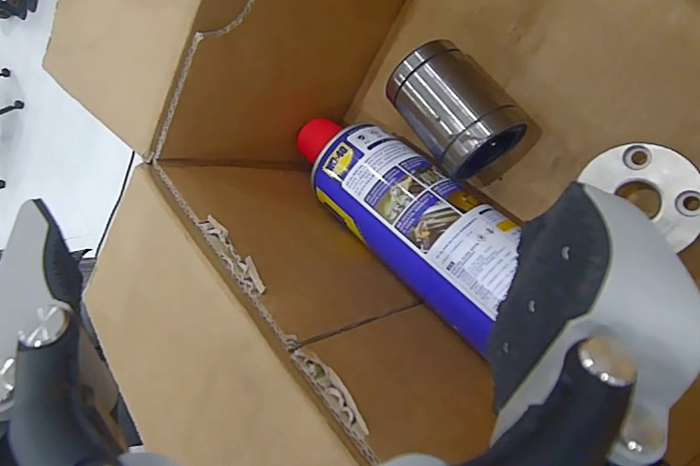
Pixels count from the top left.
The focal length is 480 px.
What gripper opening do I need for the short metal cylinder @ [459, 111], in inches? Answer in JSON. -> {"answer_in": 2.0}
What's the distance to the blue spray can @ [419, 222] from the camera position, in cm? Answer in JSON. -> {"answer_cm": 25.8}
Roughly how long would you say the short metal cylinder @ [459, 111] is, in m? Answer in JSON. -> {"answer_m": 0.094}
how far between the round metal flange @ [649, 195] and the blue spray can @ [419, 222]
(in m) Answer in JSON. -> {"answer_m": 0.113}
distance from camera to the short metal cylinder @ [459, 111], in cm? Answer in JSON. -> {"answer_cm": 25.6}
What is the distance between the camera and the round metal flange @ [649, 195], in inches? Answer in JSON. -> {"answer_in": 8.7}
